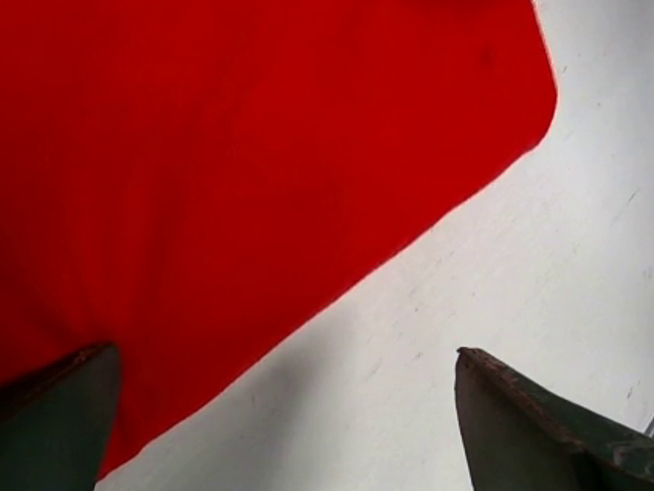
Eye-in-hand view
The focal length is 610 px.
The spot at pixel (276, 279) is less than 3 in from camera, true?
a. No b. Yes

a

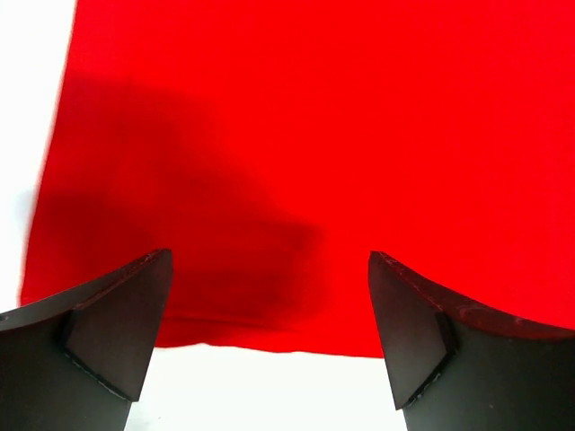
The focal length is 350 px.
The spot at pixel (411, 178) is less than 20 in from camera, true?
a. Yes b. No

a

